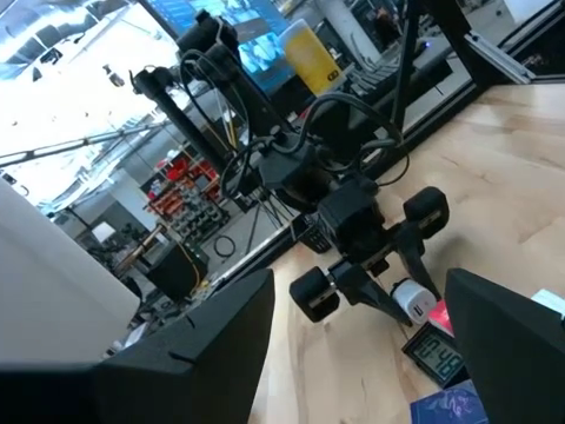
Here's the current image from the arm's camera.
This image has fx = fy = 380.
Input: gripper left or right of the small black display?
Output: Left.
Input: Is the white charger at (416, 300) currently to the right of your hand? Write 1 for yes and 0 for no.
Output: 1
